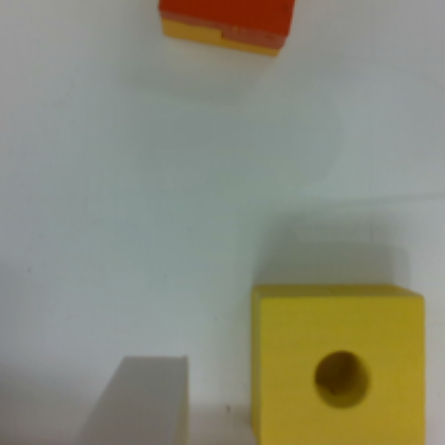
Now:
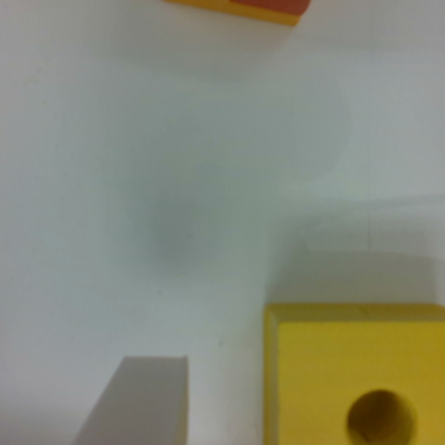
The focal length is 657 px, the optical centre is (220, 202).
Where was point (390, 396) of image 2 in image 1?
[350, 356]
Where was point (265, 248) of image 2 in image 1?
[252, 239]
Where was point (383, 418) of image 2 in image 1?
[347, 376]
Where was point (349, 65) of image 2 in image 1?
[320, 88]
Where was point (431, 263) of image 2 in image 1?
[388, 251]
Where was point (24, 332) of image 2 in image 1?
[55, 308]
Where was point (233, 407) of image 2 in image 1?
[226, 370]
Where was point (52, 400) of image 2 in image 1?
[78, 364]
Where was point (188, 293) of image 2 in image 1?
[188, 276]
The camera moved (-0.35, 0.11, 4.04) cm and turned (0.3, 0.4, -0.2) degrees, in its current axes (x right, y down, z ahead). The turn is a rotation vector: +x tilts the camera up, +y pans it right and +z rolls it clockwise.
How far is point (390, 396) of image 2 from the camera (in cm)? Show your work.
In image 1: (350, 356)
Lens distortion: small
Corrected for the turn = (350, 356) rotated by (-0.3, -0.4, 0.2) degrees = (345, 360)
Shift in x = 345 − 390 = -45 px
Pixels from centre = 345 − 220 = 125 px
Depth = (focal length × move right − pixels from centre × move ahead) / shift = (657 × (-0.35) − 125 × 4.04) / (-45) = (-229.95 − 505) / (-45) = -734.95 / (-45) = 16.3 cm
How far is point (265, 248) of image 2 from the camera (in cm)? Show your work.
In image 1: (252, 239)
Lens distortion: small
Corrected for the turn = (252, 239) rotated by (-0.3, -0.4, 0.2) degrees = (247, 243)
Shift in x = 247 − 265 = -18 px
Pixels from centre = 247 − 220 = 27 px
Depth = (focal length × move right − pixels from centre × move ahead) / shift = (657 × (-0.35) − 27 × 4.04) / (-18) = (-229.95 − 109.08) / (-18) = -339.03 / (-18) = 18.8 cm
